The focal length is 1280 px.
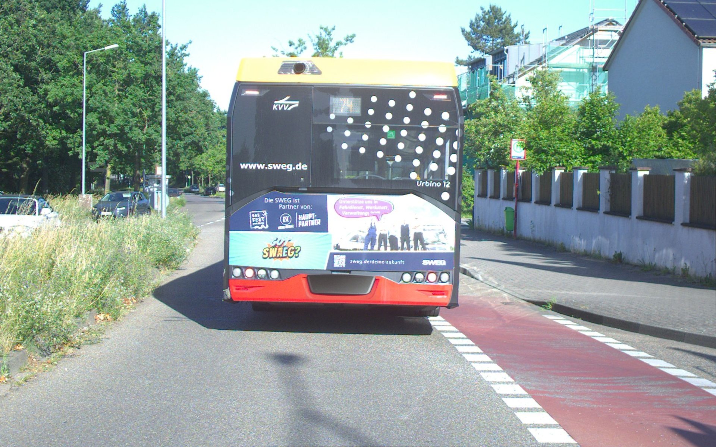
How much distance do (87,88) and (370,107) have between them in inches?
2224

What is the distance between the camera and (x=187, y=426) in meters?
8.73

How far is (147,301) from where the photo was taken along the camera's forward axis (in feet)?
56.5

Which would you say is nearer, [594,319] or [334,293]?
[334,293]

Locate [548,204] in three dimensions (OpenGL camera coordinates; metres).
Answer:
(5.52, 0.41, -36.66)

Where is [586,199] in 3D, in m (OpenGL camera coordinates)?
(5.77, 0.48, -31.89)

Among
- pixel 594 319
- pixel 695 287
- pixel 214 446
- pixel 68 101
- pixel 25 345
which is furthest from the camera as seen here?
pixel 68 101

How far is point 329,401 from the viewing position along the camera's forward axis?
9861 millimetres

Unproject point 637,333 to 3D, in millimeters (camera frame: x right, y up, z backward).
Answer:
(3535, -1424, -16026)

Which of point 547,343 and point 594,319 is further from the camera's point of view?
point 594,319

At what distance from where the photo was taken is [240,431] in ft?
28.1

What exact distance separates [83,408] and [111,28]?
65704mm

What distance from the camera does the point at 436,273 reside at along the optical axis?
13306 mm

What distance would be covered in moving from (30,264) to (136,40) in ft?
188

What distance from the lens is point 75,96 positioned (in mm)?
70693

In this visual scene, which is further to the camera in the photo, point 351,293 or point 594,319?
point 594,319

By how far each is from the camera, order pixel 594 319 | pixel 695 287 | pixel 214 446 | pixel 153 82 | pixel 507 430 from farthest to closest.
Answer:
pixel 153 82, pixel 695 287, pixel 594 319, pixel 507 430, pixel 214 446

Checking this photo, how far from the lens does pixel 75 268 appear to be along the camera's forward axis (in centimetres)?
1414

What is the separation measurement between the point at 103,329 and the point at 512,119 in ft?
103

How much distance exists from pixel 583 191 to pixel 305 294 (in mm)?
20485

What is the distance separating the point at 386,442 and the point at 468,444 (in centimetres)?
54

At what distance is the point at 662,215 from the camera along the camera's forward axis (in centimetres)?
2589

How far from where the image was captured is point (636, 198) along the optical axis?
27813mm
